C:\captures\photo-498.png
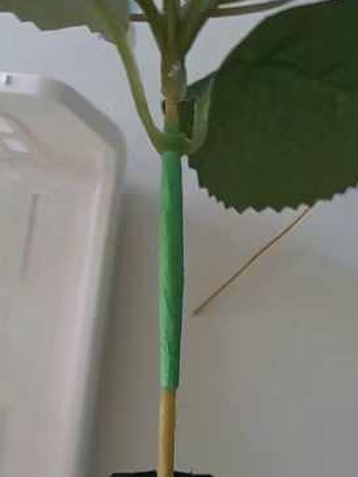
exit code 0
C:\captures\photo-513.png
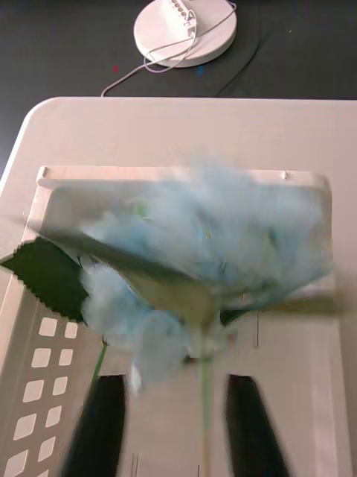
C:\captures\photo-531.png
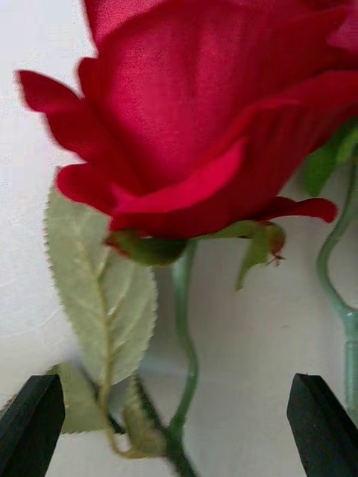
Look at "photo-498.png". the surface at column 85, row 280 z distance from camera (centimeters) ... 38.9
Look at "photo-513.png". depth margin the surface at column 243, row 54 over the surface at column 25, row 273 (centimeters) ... 127.6
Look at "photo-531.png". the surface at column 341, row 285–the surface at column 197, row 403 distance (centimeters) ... 8.6
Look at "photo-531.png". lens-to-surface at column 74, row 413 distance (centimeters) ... 11.0
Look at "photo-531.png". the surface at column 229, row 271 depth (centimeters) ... 13.0
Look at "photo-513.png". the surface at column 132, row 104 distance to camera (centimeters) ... 43.5
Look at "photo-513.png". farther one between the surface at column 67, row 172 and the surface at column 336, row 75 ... surface at column 336, row 75
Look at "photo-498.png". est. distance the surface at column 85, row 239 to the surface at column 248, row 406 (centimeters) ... 19.0
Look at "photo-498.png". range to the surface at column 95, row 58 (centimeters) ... 45.2
